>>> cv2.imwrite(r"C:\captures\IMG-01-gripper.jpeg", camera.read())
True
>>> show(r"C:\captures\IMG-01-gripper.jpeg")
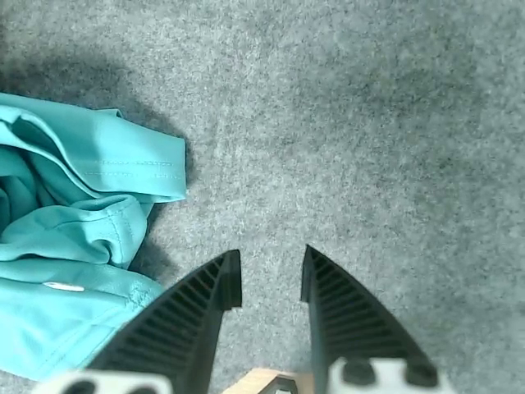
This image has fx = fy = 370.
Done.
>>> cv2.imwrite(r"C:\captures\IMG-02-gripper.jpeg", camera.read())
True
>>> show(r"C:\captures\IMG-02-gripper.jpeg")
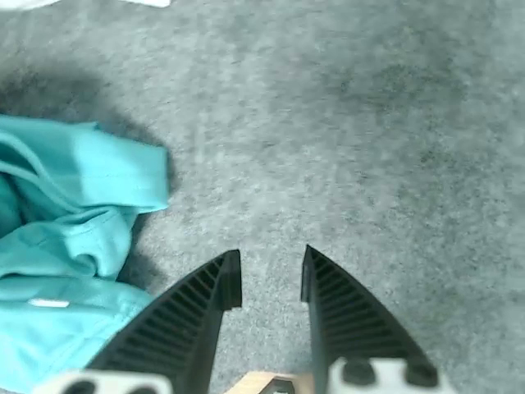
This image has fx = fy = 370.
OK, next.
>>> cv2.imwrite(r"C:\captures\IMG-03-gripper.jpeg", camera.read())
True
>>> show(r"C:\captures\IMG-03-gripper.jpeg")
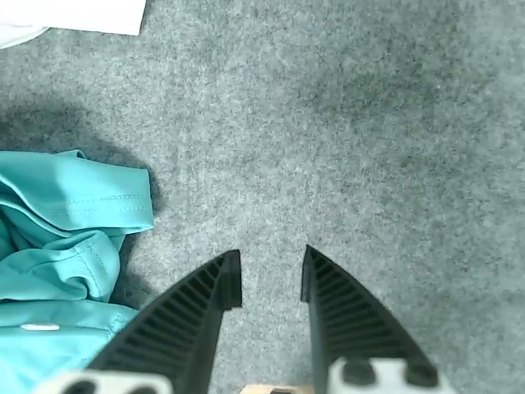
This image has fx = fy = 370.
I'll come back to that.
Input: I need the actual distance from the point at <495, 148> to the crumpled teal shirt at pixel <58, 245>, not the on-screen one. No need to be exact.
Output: 25 cm.
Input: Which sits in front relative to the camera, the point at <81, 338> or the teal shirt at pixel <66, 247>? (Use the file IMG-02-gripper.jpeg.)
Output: The teal shirt at pixel <66, 247>.
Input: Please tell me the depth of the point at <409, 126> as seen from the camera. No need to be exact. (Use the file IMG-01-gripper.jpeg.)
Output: 21 cm.
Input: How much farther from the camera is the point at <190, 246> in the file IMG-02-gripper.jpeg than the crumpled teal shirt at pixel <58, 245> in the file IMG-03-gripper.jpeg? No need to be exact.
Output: 3 cm.
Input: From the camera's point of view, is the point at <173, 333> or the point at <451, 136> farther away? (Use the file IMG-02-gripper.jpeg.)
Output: The point at <451, 136>.
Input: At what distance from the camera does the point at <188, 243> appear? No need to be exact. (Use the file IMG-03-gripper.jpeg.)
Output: 23 cm.
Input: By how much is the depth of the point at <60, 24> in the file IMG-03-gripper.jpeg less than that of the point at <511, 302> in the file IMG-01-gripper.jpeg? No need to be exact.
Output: 5 cm.
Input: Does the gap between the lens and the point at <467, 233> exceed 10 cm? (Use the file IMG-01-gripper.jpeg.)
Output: Yes.
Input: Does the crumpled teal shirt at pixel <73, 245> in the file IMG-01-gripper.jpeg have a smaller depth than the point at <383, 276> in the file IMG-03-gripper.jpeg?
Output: Yes.
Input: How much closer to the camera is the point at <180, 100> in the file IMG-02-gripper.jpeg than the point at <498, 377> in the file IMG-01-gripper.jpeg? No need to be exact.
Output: 5 cm.
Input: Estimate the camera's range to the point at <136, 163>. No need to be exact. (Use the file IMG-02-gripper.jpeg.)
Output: 20 cm.
